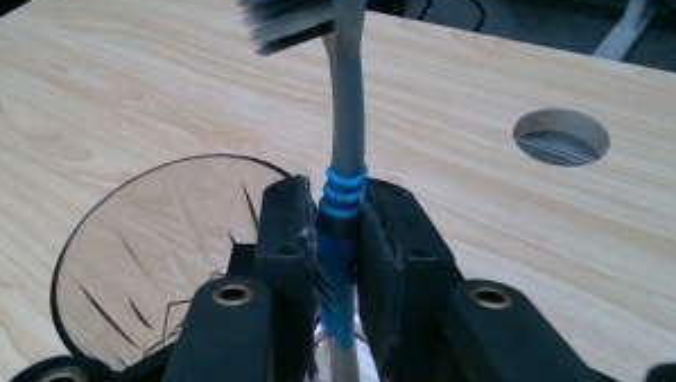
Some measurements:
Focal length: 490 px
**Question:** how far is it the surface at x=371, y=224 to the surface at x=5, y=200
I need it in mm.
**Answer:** Around 308 mm

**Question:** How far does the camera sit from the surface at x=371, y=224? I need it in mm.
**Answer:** Around 90 mm

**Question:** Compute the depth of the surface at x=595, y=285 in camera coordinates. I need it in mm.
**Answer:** Around 228 mm

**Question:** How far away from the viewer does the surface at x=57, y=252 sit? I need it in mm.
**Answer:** Around 268 mm

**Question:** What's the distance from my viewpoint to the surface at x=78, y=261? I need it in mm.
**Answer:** Around 140 mm

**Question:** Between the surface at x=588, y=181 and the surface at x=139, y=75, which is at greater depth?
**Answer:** The surface at x=139, y=75

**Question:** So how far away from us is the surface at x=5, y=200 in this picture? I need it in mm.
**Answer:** Around 302 mm

